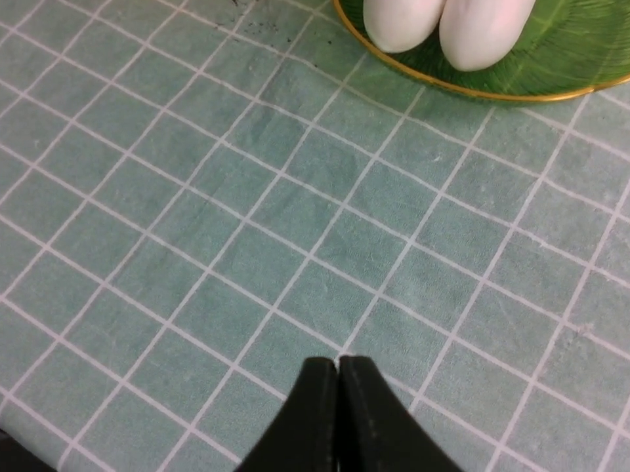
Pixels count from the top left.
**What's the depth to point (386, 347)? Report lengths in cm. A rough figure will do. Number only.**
34

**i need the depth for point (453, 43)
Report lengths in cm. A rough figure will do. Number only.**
40

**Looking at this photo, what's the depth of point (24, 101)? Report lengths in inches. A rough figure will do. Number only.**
17

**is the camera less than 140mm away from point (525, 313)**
No.

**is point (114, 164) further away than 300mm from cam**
Yes.

